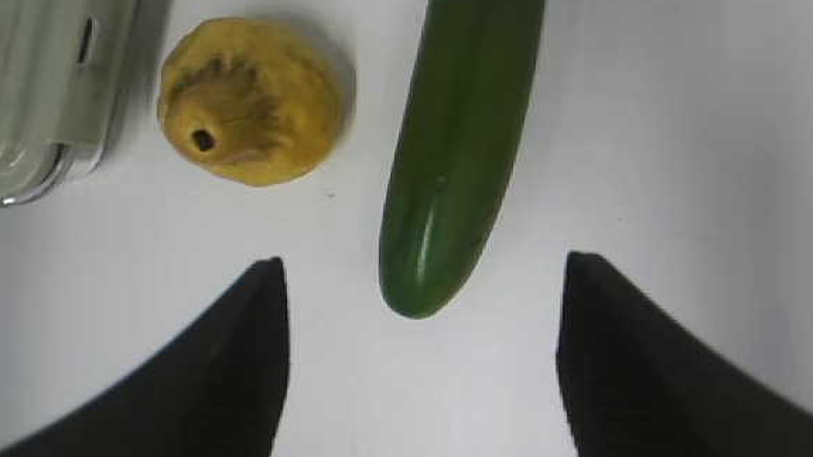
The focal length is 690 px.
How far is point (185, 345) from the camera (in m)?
0.088
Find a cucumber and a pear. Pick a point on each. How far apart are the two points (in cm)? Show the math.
Cucumber: pixel (463, 96), depth ≈ 26.3 cm
Pear: pixel (252, 99), depth ≈ 25.1 cm
Offset across the image ≈ 7.7 cm
Depth offset = 26.3 - 25.1 = 1.2 cm
Distance = √(offset across the image² + depth offset²) = √(7.7² + 1.2²) = 7.8 cm
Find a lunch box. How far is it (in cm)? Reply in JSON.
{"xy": [38, 21], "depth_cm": 27.5}
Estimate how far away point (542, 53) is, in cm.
29.7
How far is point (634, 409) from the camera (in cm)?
8.6
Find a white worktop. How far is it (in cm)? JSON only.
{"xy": [723, 57], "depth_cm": 28.2}
